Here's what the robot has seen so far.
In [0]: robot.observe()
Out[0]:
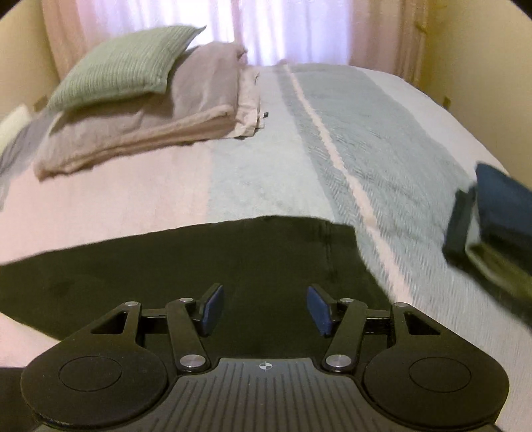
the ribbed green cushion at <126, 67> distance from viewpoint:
19 inches
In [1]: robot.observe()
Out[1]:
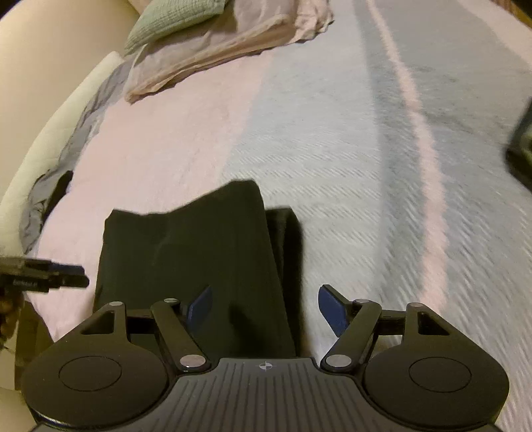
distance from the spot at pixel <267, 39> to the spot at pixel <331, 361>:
27 inches
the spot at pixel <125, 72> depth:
41 inches
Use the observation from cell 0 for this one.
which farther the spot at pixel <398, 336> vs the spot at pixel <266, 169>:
the spot at pixel <266, 169>
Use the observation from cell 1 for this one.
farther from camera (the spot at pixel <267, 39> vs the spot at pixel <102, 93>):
the spot at pixel <102, 93>
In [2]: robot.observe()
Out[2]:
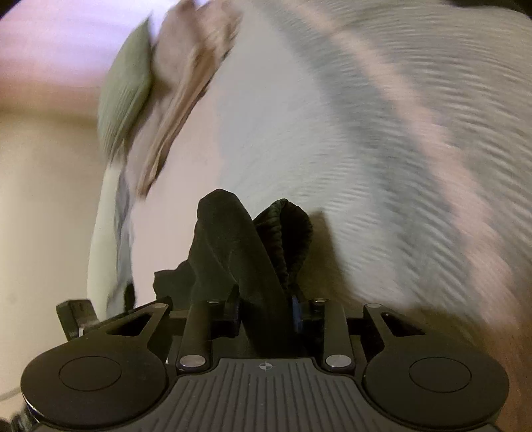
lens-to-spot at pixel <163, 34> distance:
19 inches
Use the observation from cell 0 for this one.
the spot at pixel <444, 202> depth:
16 inches
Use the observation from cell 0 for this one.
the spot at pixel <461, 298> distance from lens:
11 inches
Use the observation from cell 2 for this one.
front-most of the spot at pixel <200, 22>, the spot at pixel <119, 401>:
the spot at pixel <119, 401>
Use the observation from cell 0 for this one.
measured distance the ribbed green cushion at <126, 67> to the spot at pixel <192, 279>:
22 inches
